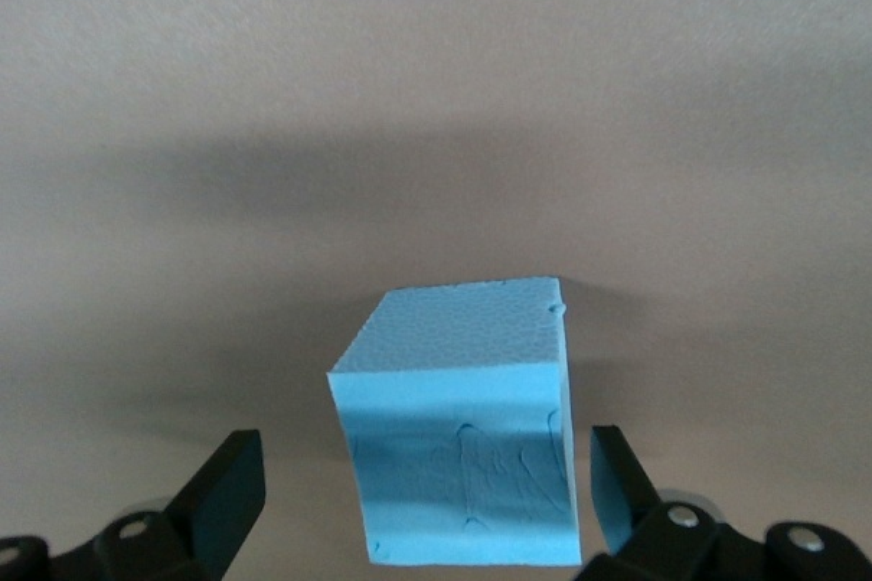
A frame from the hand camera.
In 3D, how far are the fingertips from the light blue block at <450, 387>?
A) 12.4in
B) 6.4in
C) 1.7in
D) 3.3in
C)
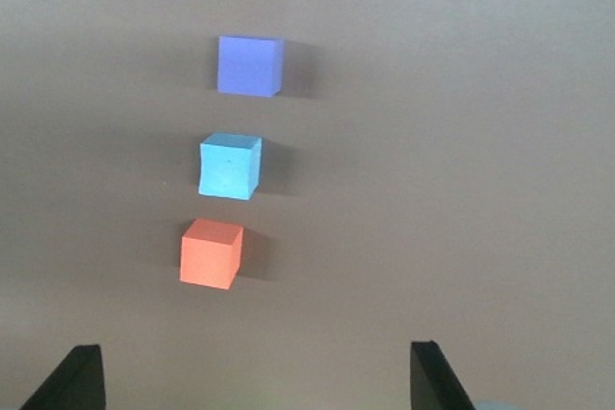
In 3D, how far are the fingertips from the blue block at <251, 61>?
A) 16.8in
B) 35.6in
A)
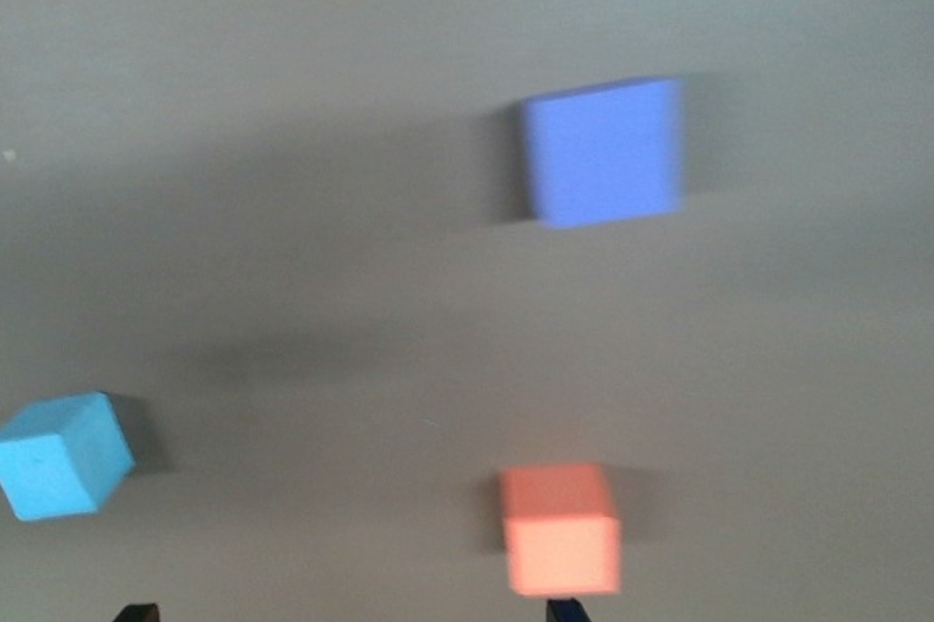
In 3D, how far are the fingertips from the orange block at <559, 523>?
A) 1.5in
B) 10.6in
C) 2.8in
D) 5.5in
B)
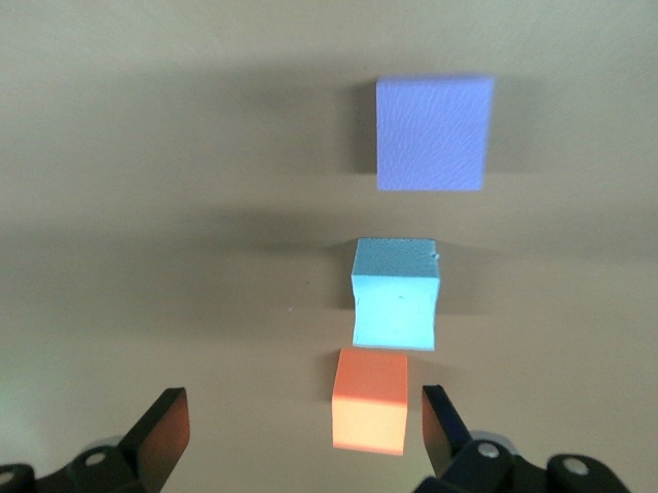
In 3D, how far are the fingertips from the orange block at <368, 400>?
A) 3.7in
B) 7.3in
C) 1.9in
B)
